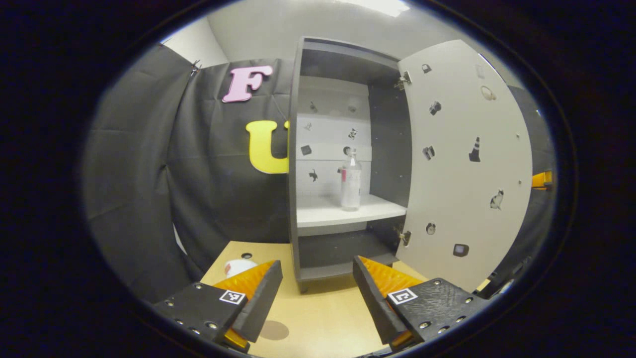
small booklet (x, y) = not in frame
Euclidean the spot at column 210, row 121–the spot at column 275, row 161 (millimeters) = 500
the bottle distance to camera (millimeters) = 465
